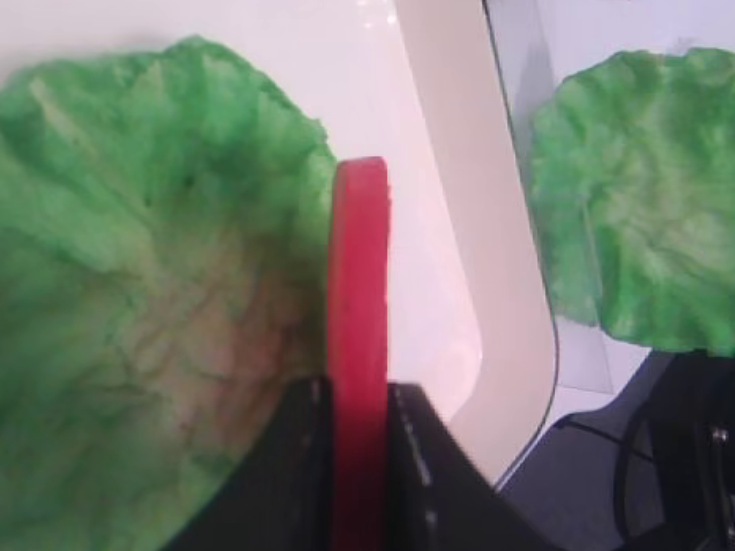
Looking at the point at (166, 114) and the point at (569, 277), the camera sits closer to the point at (166, 114).
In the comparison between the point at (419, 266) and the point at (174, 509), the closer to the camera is the point at (174, 509).
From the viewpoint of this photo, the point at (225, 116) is 156 mm away.
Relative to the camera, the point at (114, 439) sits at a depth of 147 mm.
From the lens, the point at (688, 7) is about 415 mm away.
